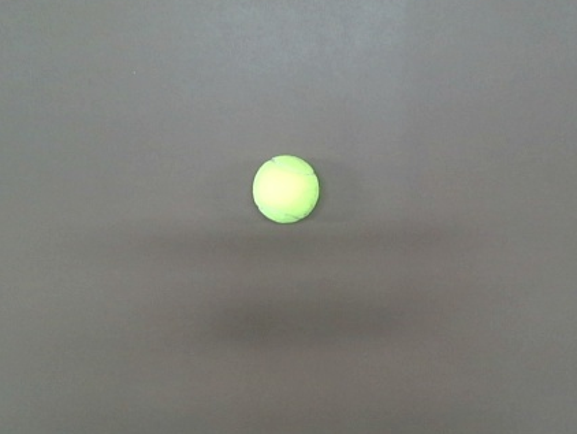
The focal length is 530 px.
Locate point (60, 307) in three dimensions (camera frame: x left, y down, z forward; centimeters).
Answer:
(25.5, 10.1, 59.5)

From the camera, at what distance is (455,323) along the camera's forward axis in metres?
0.581

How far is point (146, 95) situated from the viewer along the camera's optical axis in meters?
0.550

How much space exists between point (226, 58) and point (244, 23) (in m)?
0.037

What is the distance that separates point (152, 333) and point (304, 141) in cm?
27.2

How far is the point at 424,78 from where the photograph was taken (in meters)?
0.536

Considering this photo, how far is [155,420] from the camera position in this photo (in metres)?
0.616

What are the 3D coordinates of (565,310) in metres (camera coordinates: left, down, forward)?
(-0.309, 0.104, 0.573)

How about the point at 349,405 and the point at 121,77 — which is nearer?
the point at 121,77

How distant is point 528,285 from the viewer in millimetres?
570

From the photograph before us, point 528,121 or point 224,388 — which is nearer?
point 528,121

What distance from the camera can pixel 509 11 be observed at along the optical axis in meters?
0.520

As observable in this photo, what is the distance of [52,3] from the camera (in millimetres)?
536

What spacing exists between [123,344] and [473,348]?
397mm

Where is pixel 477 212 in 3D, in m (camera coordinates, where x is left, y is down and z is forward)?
(-0.202, -0.004, 0.558)

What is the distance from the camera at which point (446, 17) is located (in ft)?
1.717

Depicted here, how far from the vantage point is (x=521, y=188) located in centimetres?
55.1

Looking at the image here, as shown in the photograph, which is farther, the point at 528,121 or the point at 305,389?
the point at 305,389

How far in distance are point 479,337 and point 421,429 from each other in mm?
130

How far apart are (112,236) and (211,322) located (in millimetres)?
142

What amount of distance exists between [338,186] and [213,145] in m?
0.136
